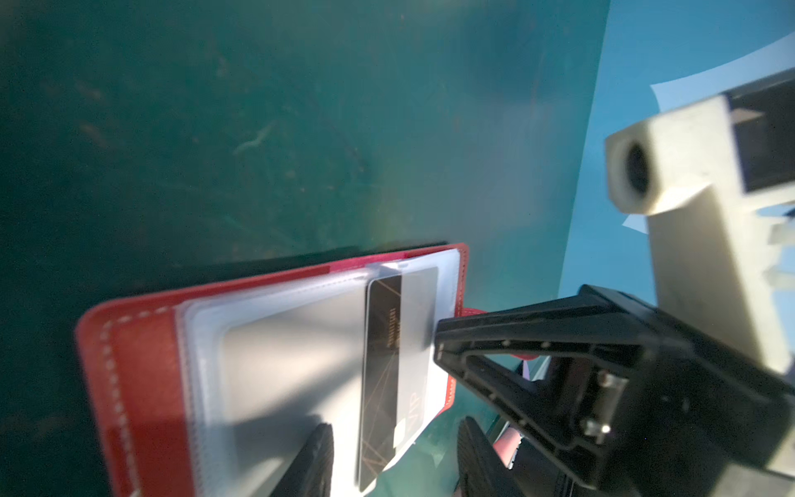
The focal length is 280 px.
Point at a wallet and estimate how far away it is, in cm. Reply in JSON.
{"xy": [150, 340], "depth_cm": 6.1}
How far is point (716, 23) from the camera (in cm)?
38.2
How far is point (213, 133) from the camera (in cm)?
6.5
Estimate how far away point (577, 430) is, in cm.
11.0
